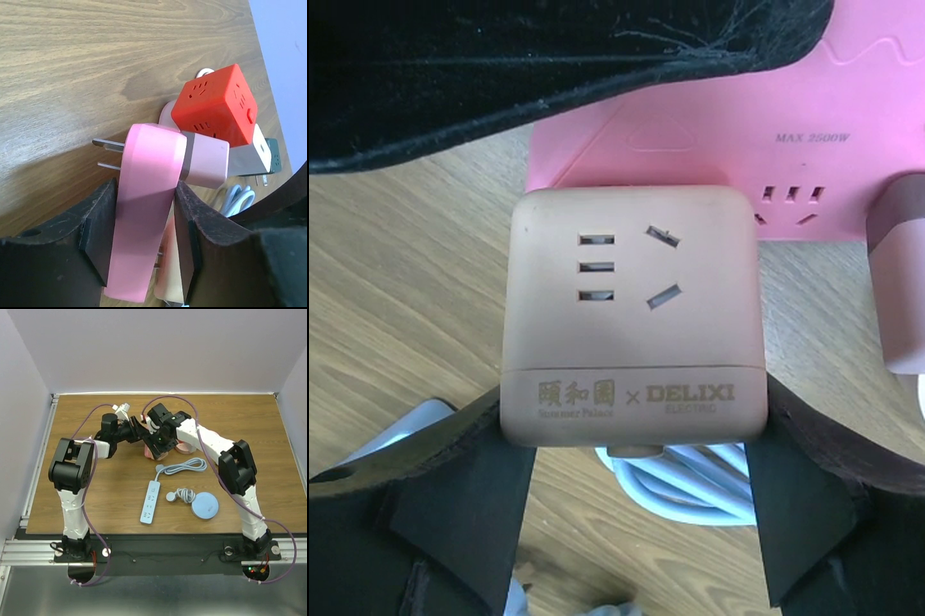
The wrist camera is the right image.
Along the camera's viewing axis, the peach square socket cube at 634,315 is 10.6 centimetres out.
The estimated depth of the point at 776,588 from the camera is 11.2 centimetres.
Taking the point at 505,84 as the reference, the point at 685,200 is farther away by 4.1 centimetres.
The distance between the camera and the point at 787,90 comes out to 10.0 centimetres.
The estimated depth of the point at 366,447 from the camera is 24.6 centimetres.
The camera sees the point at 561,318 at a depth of 10.8 centimetres.
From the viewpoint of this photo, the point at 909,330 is 10.2 centimetres away.
